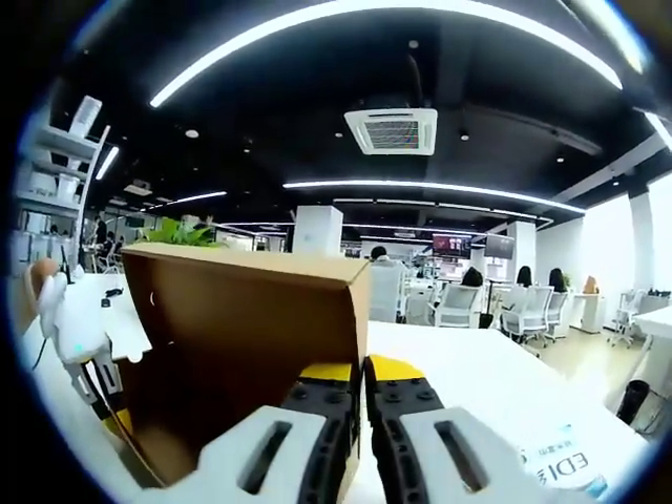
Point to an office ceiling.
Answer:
(399,63)

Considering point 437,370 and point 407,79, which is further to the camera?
point 407,79

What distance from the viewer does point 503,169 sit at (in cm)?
280.4

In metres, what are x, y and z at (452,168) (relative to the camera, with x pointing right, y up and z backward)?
(1.622, 1.441, -3.153)

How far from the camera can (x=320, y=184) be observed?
13.315 feet

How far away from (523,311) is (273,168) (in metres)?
4.372

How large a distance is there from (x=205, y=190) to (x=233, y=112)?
277.1 centimetres

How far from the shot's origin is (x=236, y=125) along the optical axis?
2.317m

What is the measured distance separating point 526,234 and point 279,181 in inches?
229.69

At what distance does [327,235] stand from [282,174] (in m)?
1.832

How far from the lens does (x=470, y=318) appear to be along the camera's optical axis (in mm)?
2267

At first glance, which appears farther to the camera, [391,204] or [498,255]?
[391,204]

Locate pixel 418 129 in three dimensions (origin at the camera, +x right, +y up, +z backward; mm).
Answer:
(735, 1421, -2105)

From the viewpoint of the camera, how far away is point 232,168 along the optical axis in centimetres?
341.8

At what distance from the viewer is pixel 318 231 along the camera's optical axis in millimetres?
5179

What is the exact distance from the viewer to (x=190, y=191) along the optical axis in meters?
4.046

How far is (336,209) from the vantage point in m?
5.282

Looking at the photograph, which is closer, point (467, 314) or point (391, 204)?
point (467, 314)
